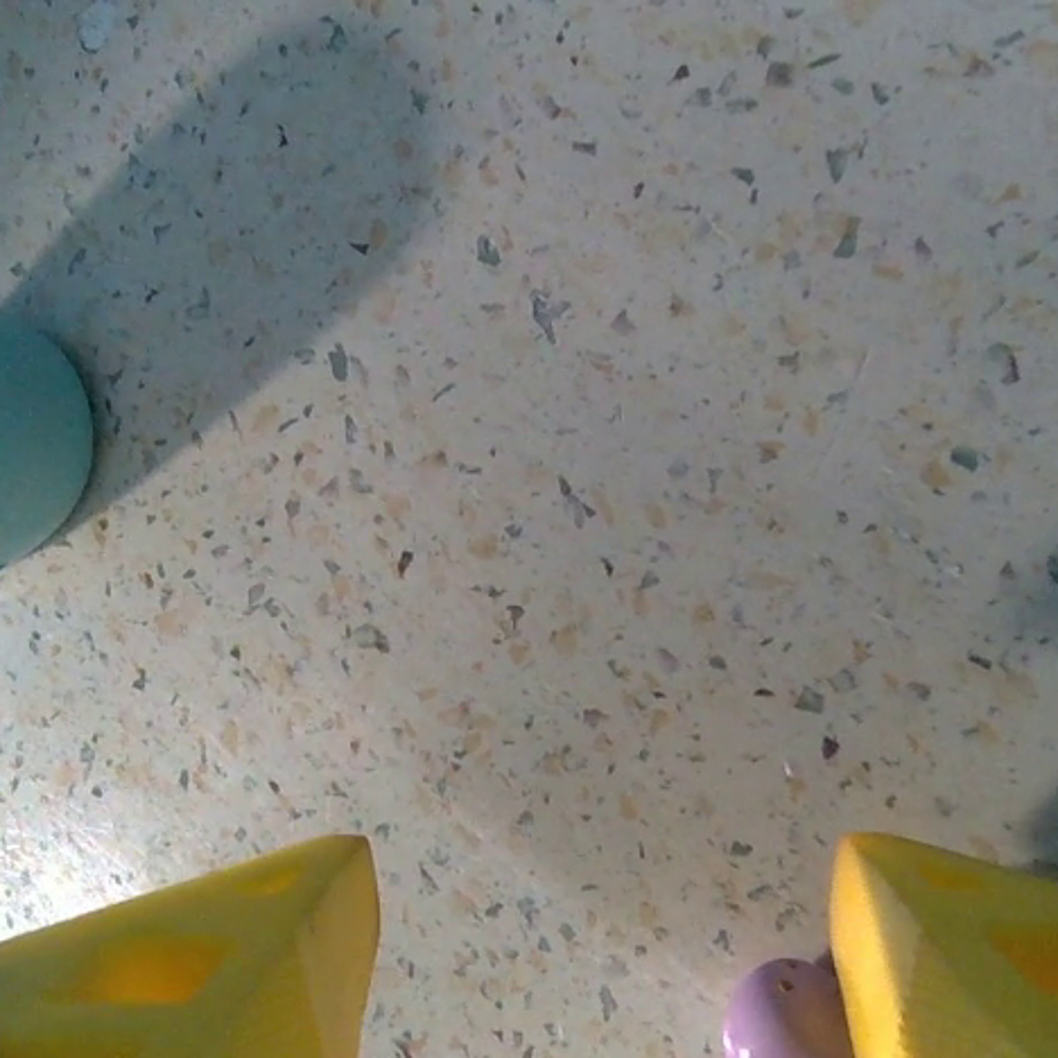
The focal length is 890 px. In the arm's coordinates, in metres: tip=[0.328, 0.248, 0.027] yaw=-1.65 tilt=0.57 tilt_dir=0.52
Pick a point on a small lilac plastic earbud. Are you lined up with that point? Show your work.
Small lilac plastic earbud: at (783, 1034)
Spot straight below the gripper: (648, 832)
Error right in the picture ≈ 0.018 m
Error up in the picture ≈ -0.019 m
Picture right, in the arm's axes = (cos(yaw), sin(yaw)) = (cos(-1.65), sin(-1.65)) = (-0.079, -0.997)
Picture up, in the arm's axes = (-sin(yaw), cos(yaw)) = (0.997, -0.079)
Move = error right × picture right + error up × picture up = 0.018 × (-0.079, -0.997) + (-0.019) × (0.997, -0.079) = (-0.020, -0.016) m
New position = tip + move = (0.328, 0.248) + (-0.020, -0.016) = (0.308, 0.232) m
Distance to move = √((-0.020)² + (-0.016)²) = 0.026 m
Lined up (within 0.02 m)? 0.026 ≥ 0.02, so no
